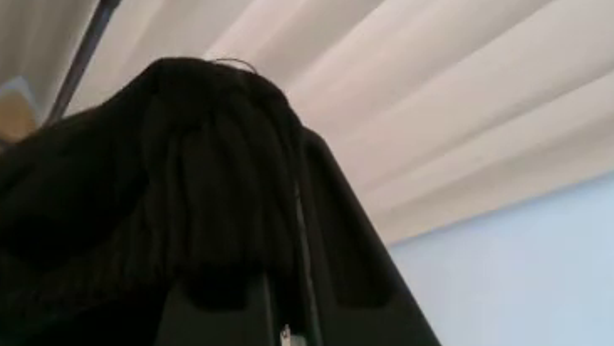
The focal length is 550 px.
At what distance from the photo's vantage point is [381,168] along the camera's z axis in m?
1.329

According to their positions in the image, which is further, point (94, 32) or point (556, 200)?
point (556, 200)

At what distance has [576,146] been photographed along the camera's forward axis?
3.727 feet

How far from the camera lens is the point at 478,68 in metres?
0.969

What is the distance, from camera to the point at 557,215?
121.9cm

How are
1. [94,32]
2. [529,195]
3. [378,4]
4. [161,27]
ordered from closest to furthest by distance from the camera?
[94,32] < [378,4] < [161,27] < [529,195]

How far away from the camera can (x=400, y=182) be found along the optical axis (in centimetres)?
137.3

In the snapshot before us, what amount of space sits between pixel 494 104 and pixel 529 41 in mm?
175

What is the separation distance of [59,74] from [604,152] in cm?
111.7

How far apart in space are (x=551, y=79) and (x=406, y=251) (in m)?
0.688

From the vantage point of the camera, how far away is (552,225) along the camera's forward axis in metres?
1.222

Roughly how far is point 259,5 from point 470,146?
0.546 metres

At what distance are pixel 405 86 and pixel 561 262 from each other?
1.589 ft

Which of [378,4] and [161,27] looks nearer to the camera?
[378,4]

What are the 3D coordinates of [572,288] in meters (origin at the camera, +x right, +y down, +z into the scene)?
(0.503, 0.220, 1.135)

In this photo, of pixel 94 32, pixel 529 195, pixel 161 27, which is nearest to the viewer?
pixel 94 32

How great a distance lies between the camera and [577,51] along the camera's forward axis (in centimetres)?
90.7

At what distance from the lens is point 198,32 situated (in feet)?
3.284

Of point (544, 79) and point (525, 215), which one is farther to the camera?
point (525, 215)

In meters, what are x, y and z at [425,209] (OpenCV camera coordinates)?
(0.293, 0.091, 1.446)

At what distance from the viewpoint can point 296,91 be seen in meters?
1.080

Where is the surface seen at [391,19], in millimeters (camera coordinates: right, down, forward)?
(132, -244, 895)

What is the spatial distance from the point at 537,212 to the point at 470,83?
0.405 metres
